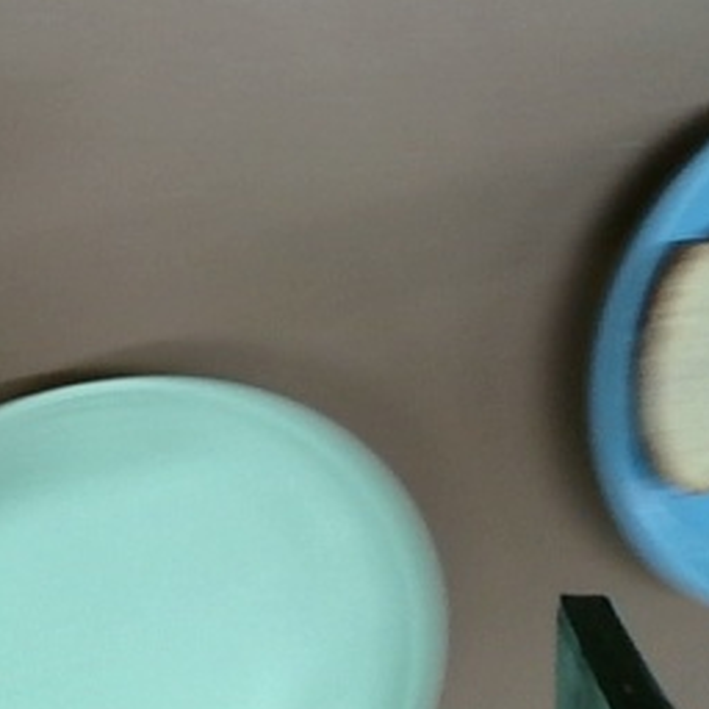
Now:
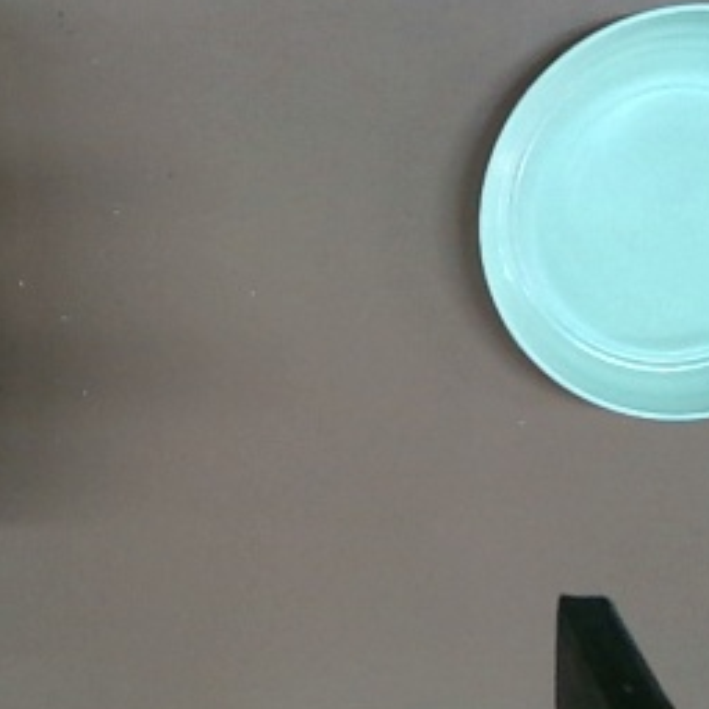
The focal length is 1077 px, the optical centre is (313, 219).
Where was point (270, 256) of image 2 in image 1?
out of view
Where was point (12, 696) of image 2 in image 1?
out of view
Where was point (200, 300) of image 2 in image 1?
out of view
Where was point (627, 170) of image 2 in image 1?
[13, 633]
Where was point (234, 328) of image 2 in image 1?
out of view
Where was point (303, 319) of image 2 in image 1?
out of view
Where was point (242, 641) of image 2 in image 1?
out of view
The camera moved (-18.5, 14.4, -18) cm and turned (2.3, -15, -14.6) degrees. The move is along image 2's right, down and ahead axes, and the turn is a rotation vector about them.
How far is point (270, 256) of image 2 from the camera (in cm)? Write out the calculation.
Match in image 1: out of view, so can't triangulate
Depth ≈ 52.8 cm
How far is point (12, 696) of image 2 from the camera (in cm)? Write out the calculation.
Match in image 1: out of view, so can't triangulate
Depth ≈ 57.4 cm
